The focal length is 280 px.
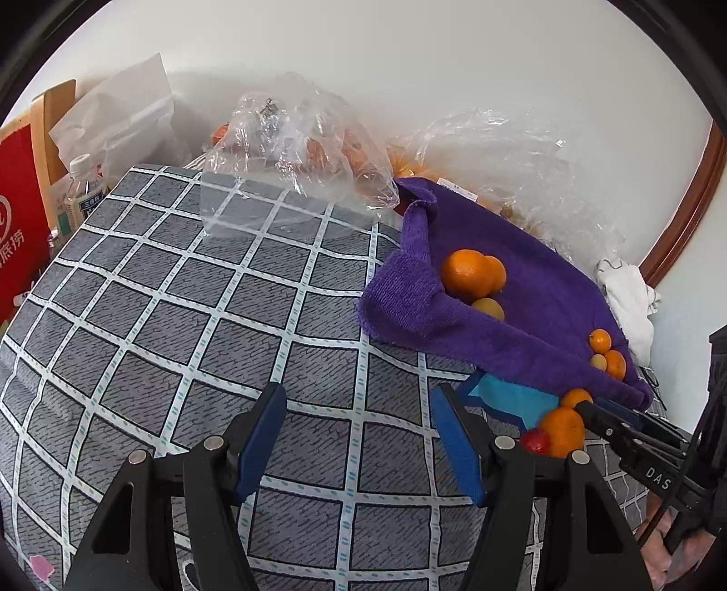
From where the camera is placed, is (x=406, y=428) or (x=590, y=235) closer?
(x=406, y=428)

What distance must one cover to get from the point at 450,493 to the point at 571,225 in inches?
18.55

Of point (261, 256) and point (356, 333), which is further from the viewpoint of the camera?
point (261, 256)

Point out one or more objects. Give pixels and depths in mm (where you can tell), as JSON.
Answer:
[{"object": "bottle", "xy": [82, 191]}, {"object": "checked cloth", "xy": [182, 318], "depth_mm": 132}]

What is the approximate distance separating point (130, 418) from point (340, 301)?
0.453 feet

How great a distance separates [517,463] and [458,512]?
7.7 cm

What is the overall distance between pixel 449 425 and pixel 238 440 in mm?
71

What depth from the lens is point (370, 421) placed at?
0.420ft

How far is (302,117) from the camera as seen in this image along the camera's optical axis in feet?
0.767

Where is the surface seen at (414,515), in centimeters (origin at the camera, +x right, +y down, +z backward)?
(2.6, 9.4, -10.4)

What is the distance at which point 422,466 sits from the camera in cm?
12.3

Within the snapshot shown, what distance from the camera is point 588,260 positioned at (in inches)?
15.47

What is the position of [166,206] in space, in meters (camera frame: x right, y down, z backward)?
(-0.160, -0.091, -0.179)

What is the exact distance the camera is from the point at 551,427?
0.144 meters

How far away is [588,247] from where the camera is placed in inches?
14.83

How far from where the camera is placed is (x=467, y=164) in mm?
338

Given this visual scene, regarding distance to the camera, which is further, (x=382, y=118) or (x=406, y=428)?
(x=382, y=118)

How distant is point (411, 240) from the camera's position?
0.192 metres
